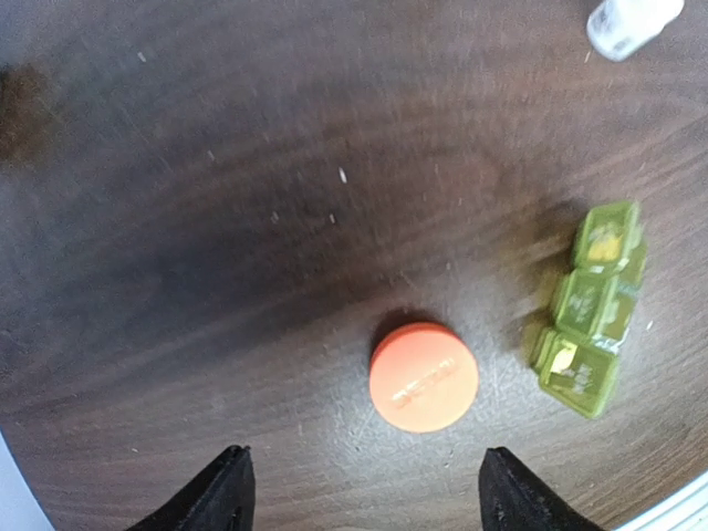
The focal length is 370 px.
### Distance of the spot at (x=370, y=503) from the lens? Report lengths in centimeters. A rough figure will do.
The depth is 19 centimeters.

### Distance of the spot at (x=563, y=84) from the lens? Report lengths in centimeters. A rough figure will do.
The depth is 17 centimeters.

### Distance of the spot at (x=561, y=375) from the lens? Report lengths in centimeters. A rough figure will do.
The depth is 15 centimeters.

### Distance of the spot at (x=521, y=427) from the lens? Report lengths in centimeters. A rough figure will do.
The depth is 18 centimeters.

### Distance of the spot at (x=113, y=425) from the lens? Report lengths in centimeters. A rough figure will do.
The depth is 19 centimeters.

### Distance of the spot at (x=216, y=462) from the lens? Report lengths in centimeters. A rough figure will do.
The depth is 8 centimeters.

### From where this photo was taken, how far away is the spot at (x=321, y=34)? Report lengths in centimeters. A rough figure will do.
Around 17 centimeters.

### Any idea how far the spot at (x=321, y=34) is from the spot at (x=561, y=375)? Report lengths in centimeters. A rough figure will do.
I'd say 21 centimeters.

